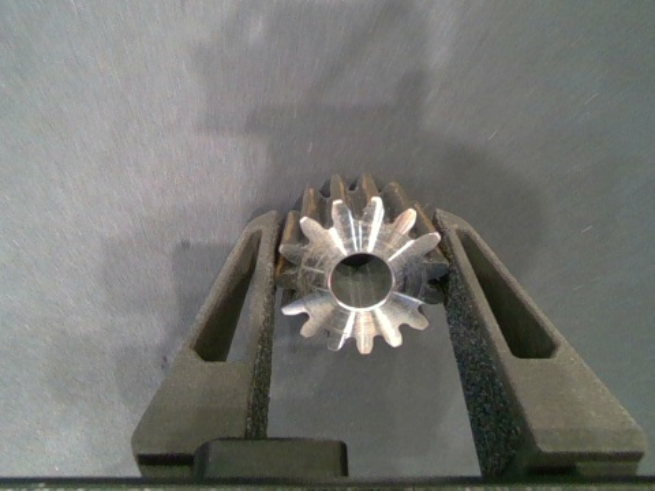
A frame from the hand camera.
1. What's the as-the-crow-flies distance from the surface at (429, 146) to the surface at (0, 352), in mm? Just the number.
155
2. So how far away from us is the surface at (617, 130) in this picture, in mm? Just the number.
122
3. How far does the surface at (135, 169) lie from the point of view of this shot, in mm? Just the number.
124
4. Report the depth value at the surface at (429, 146). Use mm. Just the number.
123
5. Where along the depth axis is the surface at (127, 386), counting from the camera, in mm? Just the number.
153
6. Give me the range from the camera to the surface at (223, 363). Use mm. Just the number.
75
7. Is the surface at (307, 201) farther from the camera than the surface at (0, 352), or is it the other way around?
surface at (0, 352)
